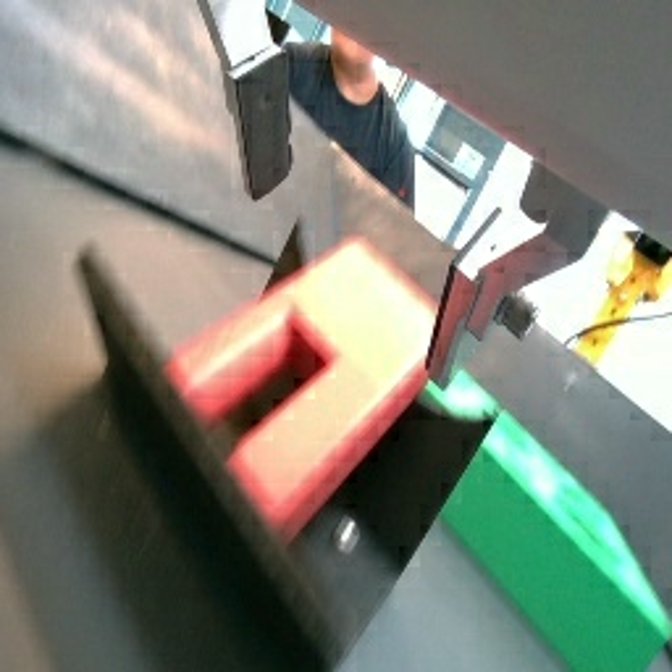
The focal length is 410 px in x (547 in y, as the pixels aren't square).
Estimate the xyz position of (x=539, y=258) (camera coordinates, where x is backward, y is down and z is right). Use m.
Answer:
(-0.102, -0.015, 0.053)

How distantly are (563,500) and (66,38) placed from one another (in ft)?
1.43

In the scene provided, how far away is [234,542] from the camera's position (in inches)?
4.07

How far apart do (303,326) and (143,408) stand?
59 mm

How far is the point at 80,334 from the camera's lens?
0.17 metres

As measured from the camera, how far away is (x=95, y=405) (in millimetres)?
144

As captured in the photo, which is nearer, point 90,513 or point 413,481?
point 90,513

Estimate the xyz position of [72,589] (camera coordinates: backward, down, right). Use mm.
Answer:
(-96, 45, -61)

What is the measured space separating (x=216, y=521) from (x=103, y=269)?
0.230 ft

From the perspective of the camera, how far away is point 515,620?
0.761 feet

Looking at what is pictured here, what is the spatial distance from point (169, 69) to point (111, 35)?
6.0 centimetres

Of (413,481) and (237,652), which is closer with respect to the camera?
(237,652)

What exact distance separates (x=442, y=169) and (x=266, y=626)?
269.6 centimetres

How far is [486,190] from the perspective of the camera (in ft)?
8.05

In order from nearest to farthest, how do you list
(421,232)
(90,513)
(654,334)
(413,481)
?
(90,513)
(413,481)
(421,232)
(654,334)

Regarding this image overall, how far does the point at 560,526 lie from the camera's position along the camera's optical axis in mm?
240

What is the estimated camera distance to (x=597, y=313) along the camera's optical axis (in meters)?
0.59

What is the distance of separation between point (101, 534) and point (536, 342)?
56.7 cm

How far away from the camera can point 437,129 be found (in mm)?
2600

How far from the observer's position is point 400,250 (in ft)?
2.12

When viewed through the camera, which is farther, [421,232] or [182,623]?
[421,232]

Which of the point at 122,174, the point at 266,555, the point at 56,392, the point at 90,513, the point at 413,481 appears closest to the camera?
the point at 266,555

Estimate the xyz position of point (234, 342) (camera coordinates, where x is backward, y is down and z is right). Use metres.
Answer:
(-0.144, 0.002, -0.033)
